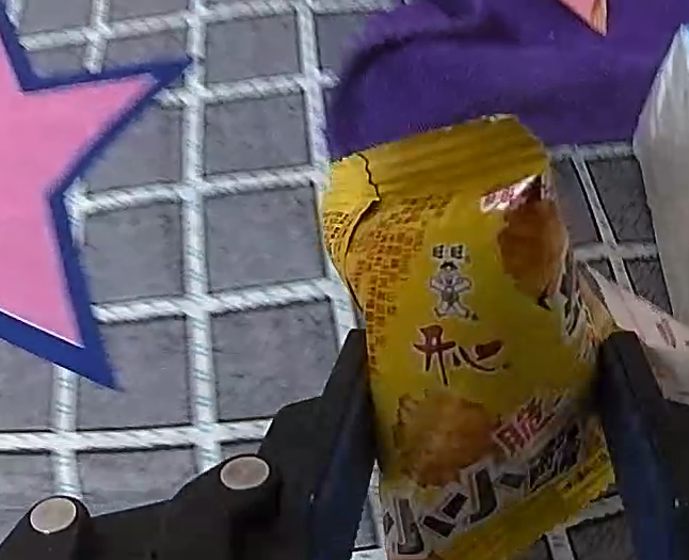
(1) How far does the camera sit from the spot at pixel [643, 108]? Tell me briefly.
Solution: I'd estimate 188 mm.
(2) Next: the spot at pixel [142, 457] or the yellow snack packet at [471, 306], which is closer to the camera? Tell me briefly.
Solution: The yellow snack packet at [471, 306], I think.
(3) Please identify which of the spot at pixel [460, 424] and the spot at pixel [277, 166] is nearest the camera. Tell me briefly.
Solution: It looks like the spot at pixel [460, 424] is nearer.
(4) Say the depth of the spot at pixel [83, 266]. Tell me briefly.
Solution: The camera is 193 mm from the spot at pixel [83, 266].
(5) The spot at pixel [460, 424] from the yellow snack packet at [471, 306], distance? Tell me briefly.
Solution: About 19 mm, straight-line.
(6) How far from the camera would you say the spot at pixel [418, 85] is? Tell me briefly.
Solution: About 184 mm from the camera.
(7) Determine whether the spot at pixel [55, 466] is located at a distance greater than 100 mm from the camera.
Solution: Yep.
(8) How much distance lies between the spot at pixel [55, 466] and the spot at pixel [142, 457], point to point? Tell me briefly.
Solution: Around 27 mm, point to point.
